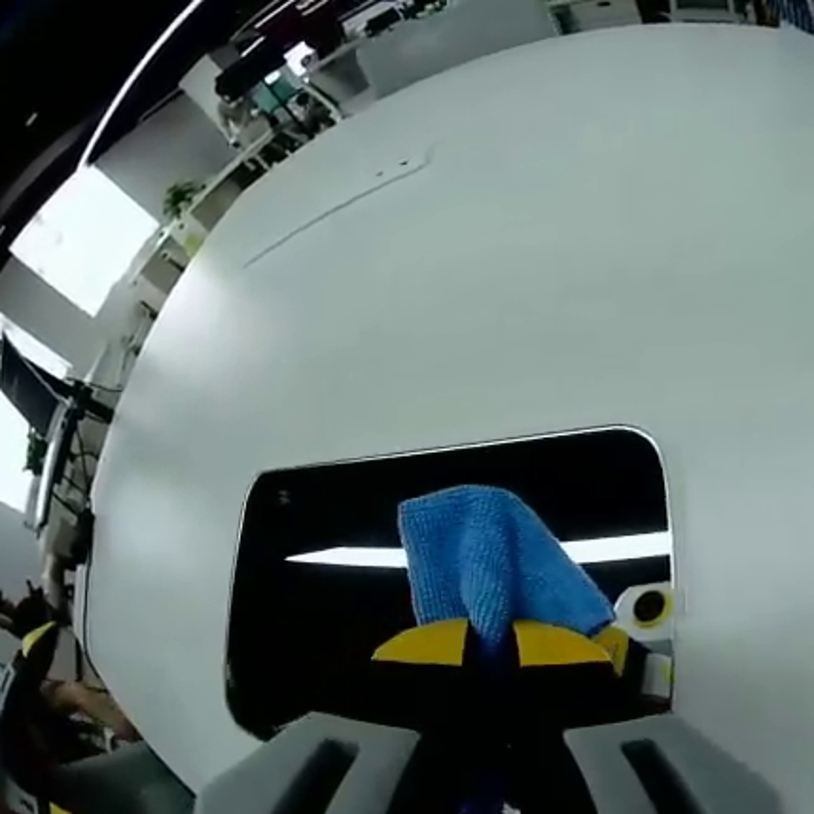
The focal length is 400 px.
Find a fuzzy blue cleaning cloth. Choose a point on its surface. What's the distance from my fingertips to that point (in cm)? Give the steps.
Where the fingertips would meet: at (499, 607), depth ≈ 12.8 cm
Fuzzy blue cleaning cloth: at (487, 561), depth ≈ 10.5 cm
Ahead = object depth - fingertip depth = 10.5 - 12.8 = -2.3 cm
Right of the fingertips ≈ -0.6 cm
Down from the fingertips ≈ -2.4 cm
Distance = √(ahead² + right² + down²) = √((-2.3)² + (-0.6)² + (-2.4)²) = 3.4 cm
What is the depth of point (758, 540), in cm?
10.4
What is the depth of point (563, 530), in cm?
13.1
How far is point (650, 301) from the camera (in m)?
0.16
